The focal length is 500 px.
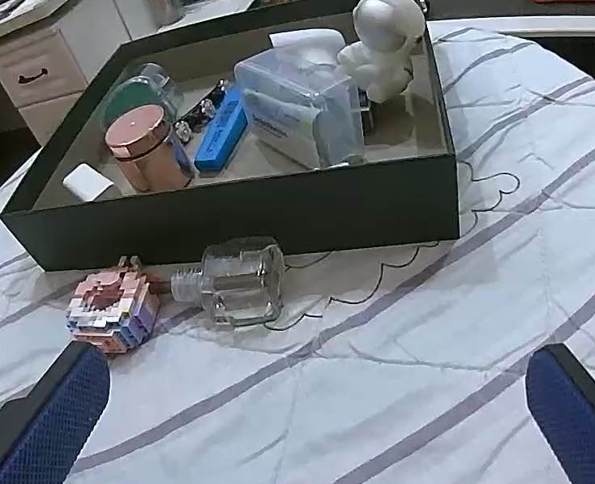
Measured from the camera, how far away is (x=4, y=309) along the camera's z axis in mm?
302

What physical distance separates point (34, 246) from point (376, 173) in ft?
0.75

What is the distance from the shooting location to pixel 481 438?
17.7cm

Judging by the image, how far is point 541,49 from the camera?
1.127 feet

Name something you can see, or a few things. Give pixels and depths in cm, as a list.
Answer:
- table (405, 463): 17.9 cm

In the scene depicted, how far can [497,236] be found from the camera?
0.791 ft

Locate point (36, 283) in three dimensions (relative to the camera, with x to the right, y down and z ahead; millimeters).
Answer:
(-180, 31, 312)

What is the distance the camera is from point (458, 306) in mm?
222

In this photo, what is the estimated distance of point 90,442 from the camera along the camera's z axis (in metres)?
0.22

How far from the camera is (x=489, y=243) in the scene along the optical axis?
240 mm

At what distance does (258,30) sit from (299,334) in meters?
0.29

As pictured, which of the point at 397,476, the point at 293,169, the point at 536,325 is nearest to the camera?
the point at 397,476

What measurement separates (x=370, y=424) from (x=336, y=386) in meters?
0.03

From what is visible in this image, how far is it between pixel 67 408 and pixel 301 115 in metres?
0.22

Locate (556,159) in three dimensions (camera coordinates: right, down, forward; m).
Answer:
(0.152, -0.047, 0.262)

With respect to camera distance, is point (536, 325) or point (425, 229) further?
point (425, 229)

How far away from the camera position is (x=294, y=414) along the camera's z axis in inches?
8.18

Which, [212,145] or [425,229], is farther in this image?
[212,145]
